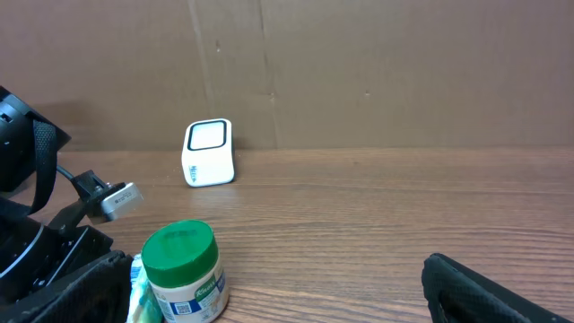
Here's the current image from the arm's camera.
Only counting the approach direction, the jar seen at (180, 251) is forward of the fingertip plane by 12.7 cm.
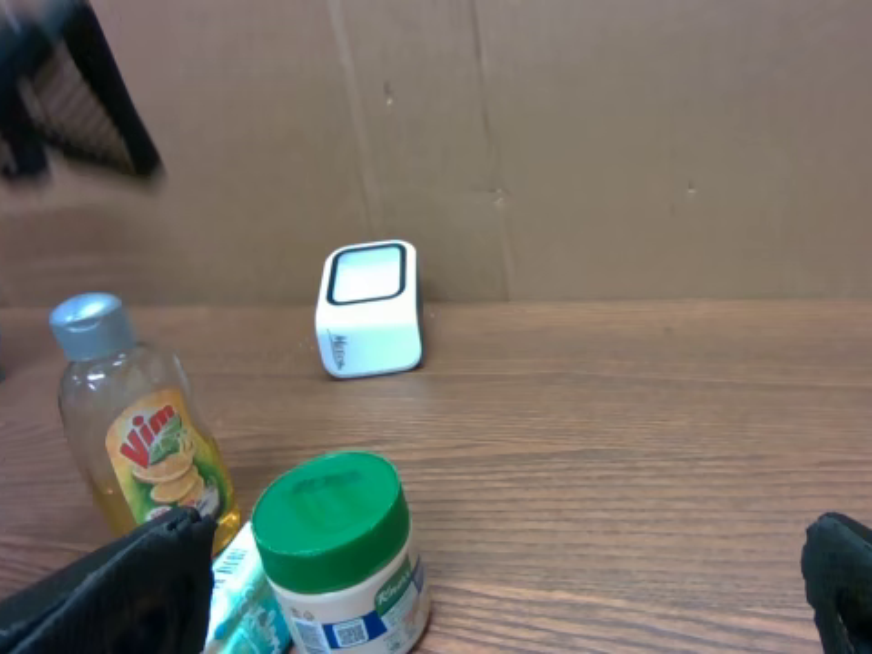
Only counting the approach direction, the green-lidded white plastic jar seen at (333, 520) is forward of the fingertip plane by 12.0 cm.
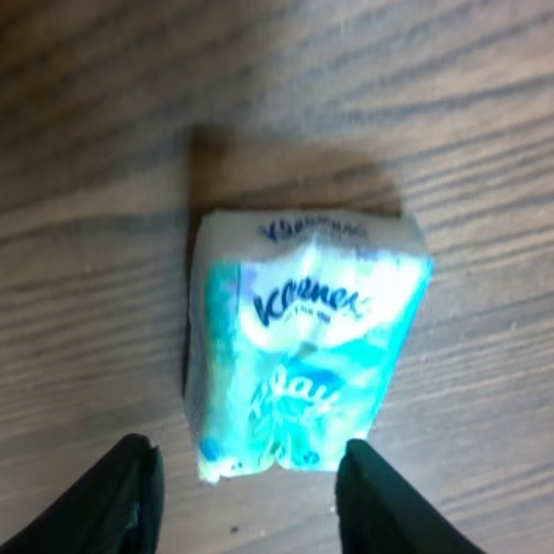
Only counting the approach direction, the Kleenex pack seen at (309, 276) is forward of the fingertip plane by 2.4 cm.
